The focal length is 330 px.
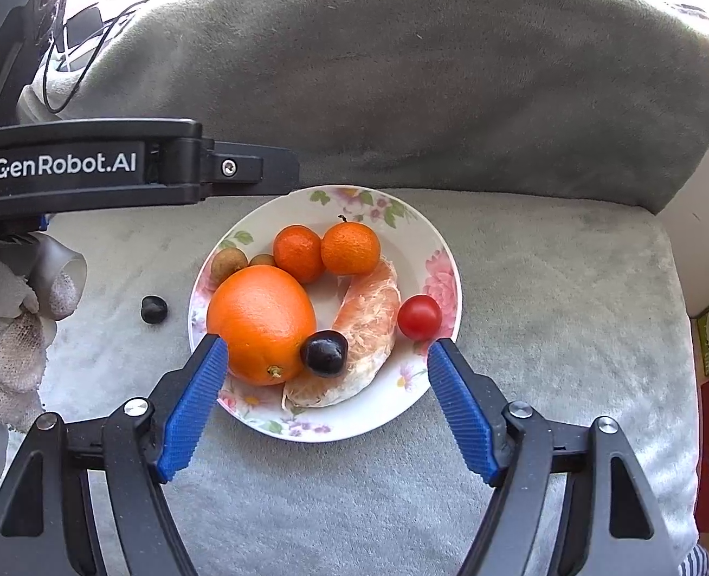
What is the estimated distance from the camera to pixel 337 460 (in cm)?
18.5

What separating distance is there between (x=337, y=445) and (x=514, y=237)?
0.20 metres

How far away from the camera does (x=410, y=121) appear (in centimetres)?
21.8

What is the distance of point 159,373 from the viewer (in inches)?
8.87

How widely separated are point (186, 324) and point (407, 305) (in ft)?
0.57

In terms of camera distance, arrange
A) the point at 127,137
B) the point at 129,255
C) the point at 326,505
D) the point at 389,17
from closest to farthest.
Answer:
the point at 127,137
the point at 389,17
the point at 326,505
the point at 129,255

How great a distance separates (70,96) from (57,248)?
20.4 cm

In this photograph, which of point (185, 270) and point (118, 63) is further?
point (185, 270)

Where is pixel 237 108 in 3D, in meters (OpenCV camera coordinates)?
(-0.085, -0.131, 0.209)

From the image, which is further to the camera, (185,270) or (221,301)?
(185,270)

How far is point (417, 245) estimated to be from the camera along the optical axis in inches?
8.73

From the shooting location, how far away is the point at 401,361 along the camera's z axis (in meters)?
0.19

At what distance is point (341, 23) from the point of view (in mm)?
152

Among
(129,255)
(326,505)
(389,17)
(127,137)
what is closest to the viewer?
(127,137)

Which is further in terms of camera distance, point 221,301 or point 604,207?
point 604,207

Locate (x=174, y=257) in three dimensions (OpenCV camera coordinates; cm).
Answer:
(-16.6, -2.5, 27.7)

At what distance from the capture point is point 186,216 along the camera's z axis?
300mm

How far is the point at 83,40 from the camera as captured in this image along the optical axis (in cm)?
20.1

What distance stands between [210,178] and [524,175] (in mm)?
245

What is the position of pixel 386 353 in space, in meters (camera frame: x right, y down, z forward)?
(0.018, 0.037, 0.184)

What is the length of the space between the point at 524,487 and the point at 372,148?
0.25m

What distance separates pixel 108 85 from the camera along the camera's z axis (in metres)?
0.18

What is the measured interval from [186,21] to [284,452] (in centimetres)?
29.0
